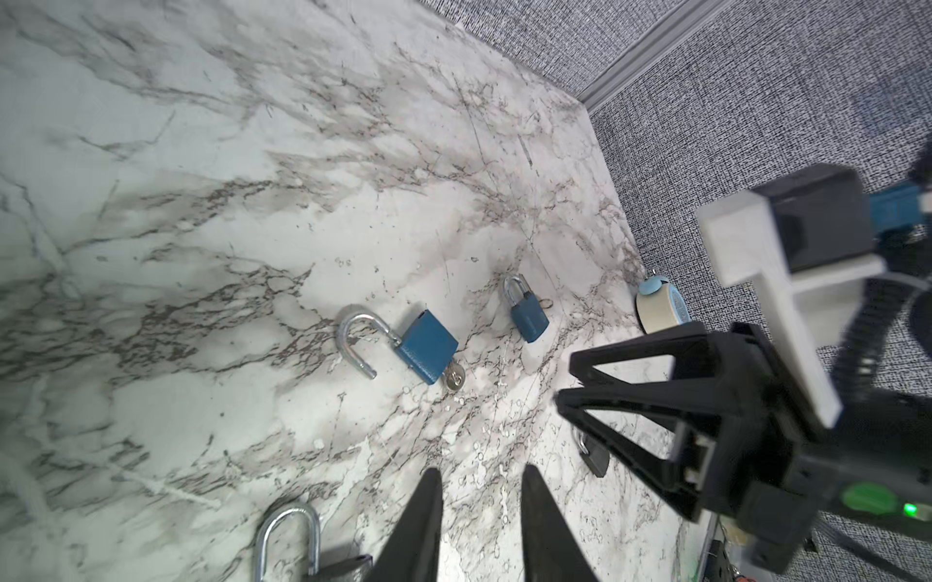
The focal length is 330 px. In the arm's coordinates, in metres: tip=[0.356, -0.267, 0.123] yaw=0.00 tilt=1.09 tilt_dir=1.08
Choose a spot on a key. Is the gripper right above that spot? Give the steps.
Key: at (456, 378)
Spot straight below the gripper: (326, 475)
Offset right in the image ≈ 0.085 m
Offset up in the image ≈ 0.059 m
Image right, in the arm's axes = (cos(yaw), sin(yaw)) = (cos(0.00), sin(0.00)) = (1.000, 0.000)
Image up, in the arm's axes = (-sin(yaw), cos(yaw)) = (0.000, 1.000)
Move = offset right × image right + offset up × image up = 0.085 × (1.000, 0.000) + 0.059 × (0.000, 1.000) = (0.085, 0.059) m
Goal = tip + move = (0.356, -0.267) + (0.085, 0.059) = (0.441, -0.208) m
Distance to move = √(0.085² + 0.059²) = 0.103 m
Lined up (within 0.02 m)? 0.103 ≥ 0.02, so no
